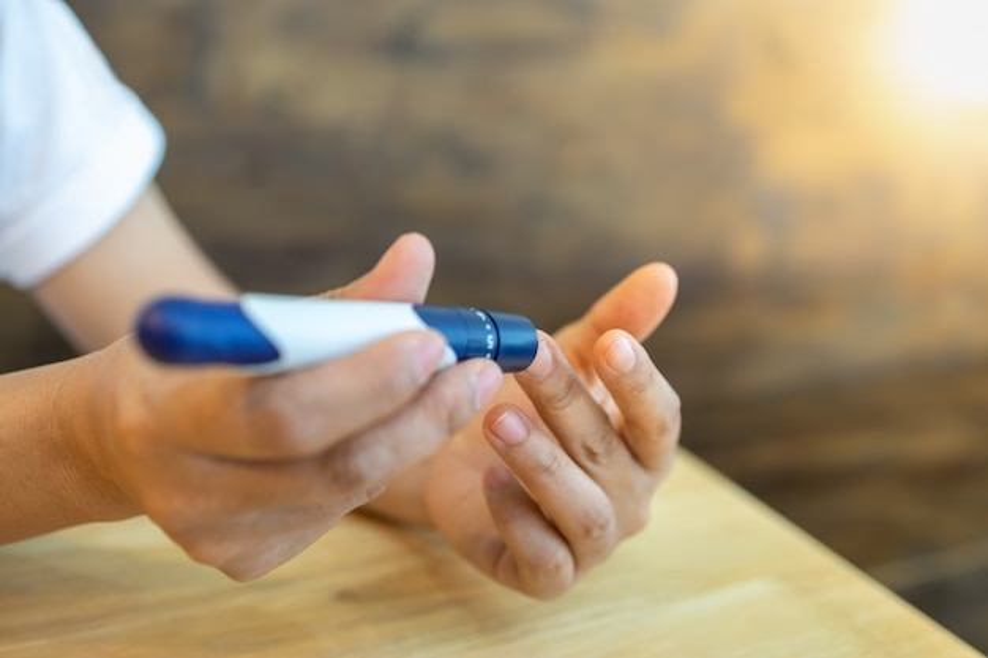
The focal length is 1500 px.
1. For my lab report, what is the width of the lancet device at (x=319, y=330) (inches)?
0.6
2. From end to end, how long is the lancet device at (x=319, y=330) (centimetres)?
10.0
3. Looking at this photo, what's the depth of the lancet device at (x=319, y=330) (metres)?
0.379
